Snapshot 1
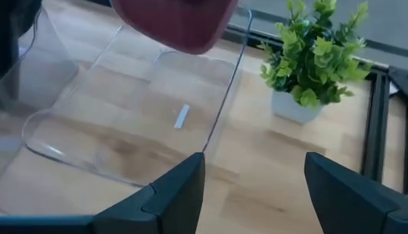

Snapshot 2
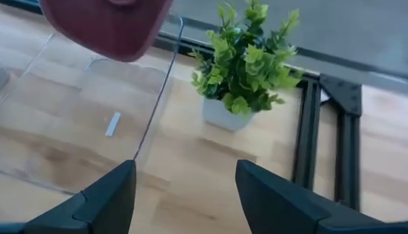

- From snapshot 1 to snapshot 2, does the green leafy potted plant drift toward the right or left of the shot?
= left
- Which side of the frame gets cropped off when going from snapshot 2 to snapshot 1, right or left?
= right
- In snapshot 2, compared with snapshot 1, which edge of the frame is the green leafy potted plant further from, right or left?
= right
